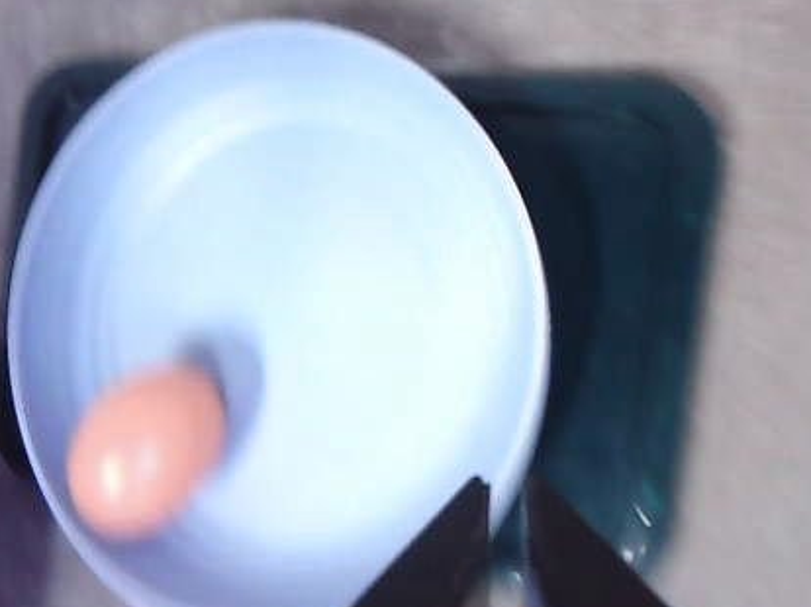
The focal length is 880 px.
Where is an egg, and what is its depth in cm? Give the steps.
Position in the image: (147, 439)
Edge pixels: (97, 399), (193, 494)
Size in pixels = √((193 - 97)² + (494 - 399)²) = 135 px
True size ≈ 4.5 cm
Depth = focal length · true size / size in pixels = 880 · 4.5 / 135 = 29.3 cm
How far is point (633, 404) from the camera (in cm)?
26.2
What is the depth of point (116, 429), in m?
0.28
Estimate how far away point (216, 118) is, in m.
0.30
